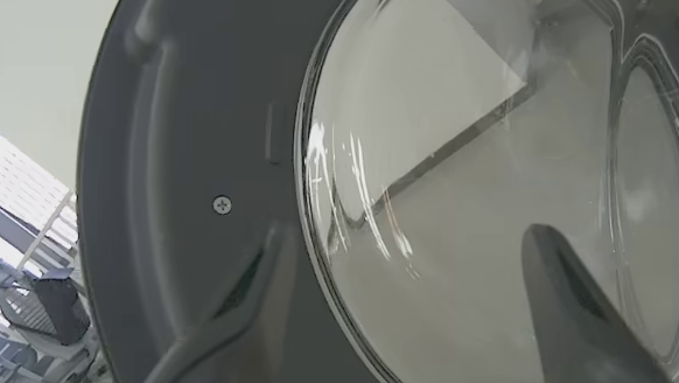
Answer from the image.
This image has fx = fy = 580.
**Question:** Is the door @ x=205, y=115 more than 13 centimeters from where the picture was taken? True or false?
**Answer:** True.

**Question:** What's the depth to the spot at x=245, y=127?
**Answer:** 24.3 centimeters.

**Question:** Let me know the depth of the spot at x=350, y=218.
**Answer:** 25.6 centimeters.

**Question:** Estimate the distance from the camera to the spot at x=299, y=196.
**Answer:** 24.9 centimeters.

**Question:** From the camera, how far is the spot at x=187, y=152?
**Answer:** 23.2 centimeters.

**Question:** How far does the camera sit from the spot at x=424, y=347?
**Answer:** 26.3 centimeters.

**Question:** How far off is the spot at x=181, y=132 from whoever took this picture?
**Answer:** 23.2 centimeters.

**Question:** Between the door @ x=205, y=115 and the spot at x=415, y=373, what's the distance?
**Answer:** 14.5 centimeters.

